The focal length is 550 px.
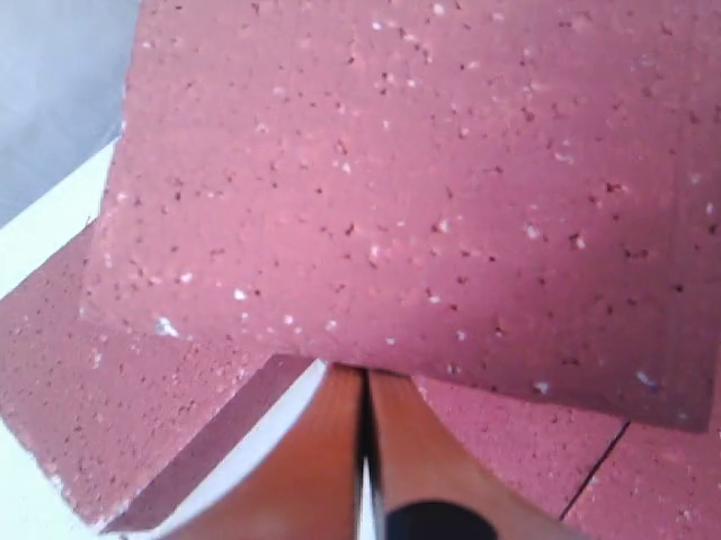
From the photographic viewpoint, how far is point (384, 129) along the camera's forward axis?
0.334 feet

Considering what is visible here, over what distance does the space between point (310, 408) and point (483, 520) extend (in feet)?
0.12

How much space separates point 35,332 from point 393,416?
229 mm

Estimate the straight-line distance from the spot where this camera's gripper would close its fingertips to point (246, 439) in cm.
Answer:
17.9

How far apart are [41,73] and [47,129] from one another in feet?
0.13

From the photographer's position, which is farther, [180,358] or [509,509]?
[180,358]

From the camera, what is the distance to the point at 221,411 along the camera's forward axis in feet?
0.77

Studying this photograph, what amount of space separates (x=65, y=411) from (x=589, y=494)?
0.21 meters

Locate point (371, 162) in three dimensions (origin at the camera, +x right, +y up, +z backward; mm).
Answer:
(2, 15, -102)

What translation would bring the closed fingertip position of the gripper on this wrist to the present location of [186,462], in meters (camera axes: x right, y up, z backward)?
(-0.075, -0.062, -0.120)

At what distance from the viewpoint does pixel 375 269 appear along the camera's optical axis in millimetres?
102

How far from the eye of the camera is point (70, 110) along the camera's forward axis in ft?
1.22

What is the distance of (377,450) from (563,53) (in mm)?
71

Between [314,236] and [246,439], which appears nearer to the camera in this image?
[314,236]

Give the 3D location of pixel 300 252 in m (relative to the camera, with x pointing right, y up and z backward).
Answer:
(-0.011, -0.001, -0.105)

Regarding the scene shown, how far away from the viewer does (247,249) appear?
0.11 m

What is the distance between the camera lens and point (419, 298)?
0.10 metres

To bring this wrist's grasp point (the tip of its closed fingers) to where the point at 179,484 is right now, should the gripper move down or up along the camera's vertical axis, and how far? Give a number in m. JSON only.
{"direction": "down", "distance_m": 0.075}

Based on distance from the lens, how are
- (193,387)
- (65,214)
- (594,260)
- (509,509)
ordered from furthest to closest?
(65,214)
(193,387)
(594,260)
(509,509)

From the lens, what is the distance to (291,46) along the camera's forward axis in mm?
107

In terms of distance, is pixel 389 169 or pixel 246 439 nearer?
pixel 389 169

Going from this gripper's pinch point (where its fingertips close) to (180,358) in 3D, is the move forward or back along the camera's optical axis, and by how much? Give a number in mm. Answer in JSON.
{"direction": "forward", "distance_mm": 126}

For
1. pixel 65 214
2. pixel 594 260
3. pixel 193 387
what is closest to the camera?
pixel 594 260

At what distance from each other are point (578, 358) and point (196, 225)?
0.245 ft

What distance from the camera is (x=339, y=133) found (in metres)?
0.10

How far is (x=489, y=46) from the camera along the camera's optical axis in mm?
97

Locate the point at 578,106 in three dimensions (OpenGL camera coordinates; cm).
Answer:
(3.7, 2.3, -9.4)
